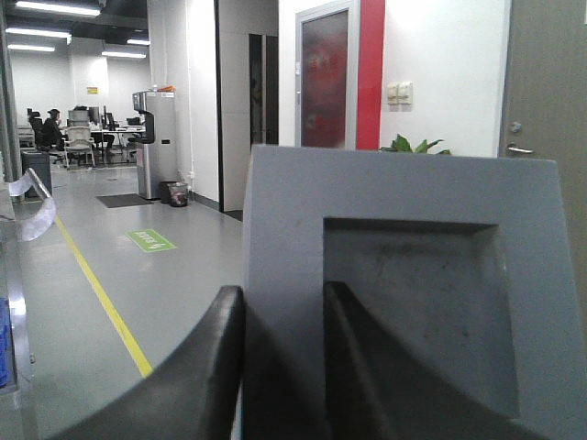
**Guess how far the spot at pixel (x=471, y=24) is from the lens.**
2435 mm

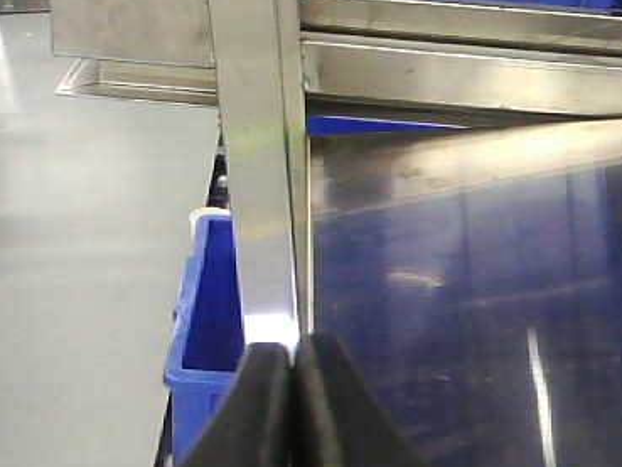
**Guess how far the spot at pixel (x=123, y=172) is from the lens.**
2561 mm

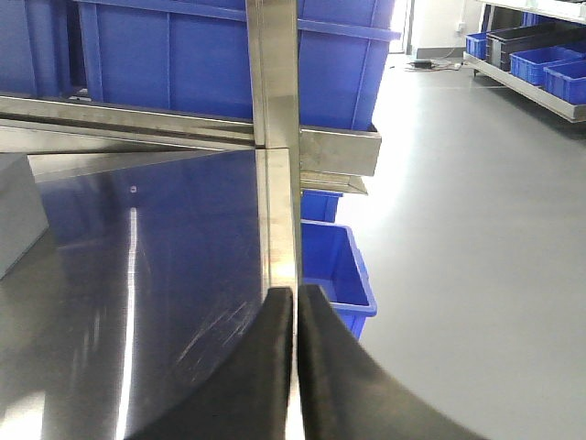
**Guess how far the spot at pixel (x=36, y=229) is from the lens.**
435 mm

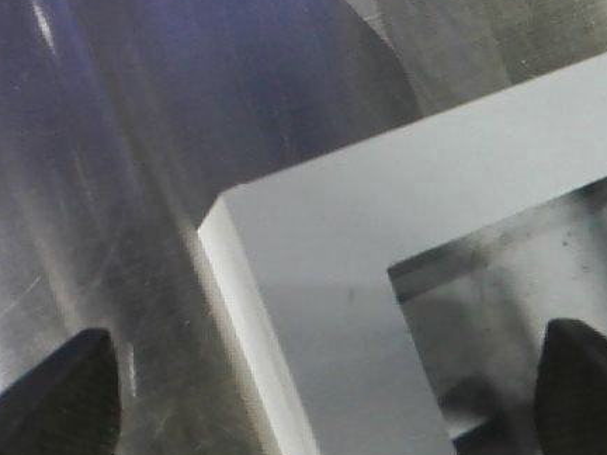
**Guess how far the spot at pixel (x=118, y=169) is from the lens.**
179 mm

